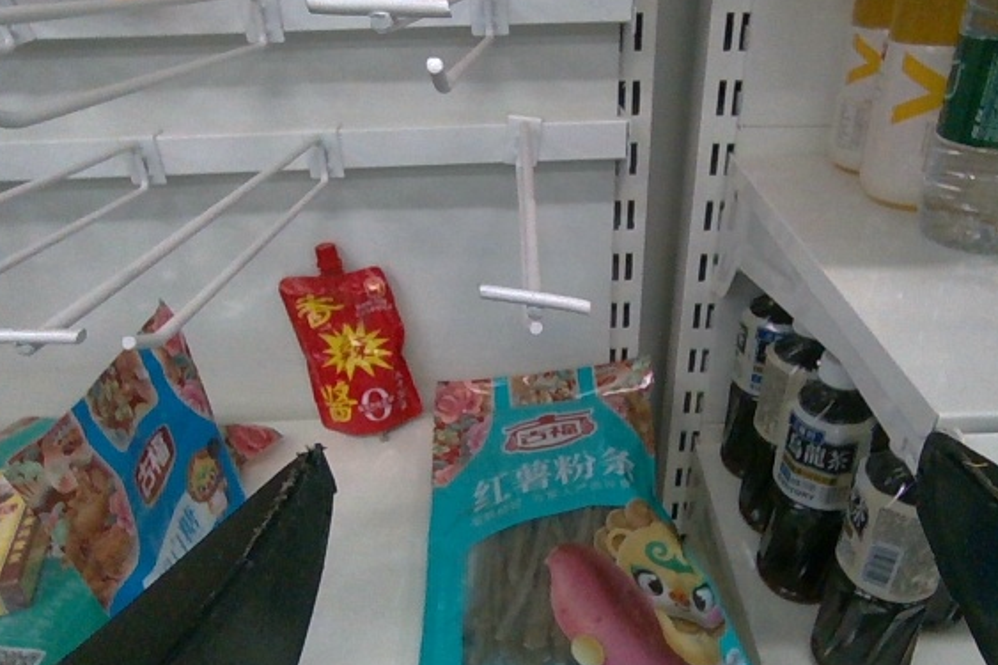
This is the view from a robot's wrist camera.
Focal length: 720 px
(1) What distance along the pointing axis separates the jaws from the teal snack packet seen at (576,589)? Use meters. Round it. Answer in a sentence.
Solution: The remaining forward travel before the fingers are even with the teal snack packet seen at (576,589) is 0.22 meters.
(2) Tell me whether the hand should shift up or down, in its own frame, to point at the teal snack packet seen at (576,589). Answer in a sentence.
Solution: To aim directly at the teal snack packet seen at (576,589), the end effector must shift, in its own frame, down.
